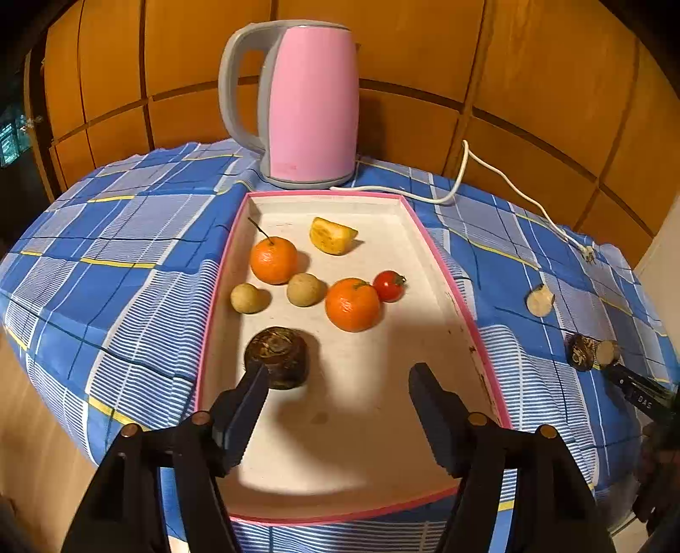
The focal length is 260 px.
Q: Should the yellowish fruit at [334, 238] go down or up in the frame in order to reach the pink kettle at [308, 95]?
A: Up.
Q: Which way, up or down in the image, would the pink kettle at [308, 95] have to slide to end up at the small red fruit at [388, 283]?
A: Down.
Q: Hey, quick question: would the yellowish fruit at [334, 238] be too wide for the gripper if the fingers open to 2 inches? Return a boolean.
A: False
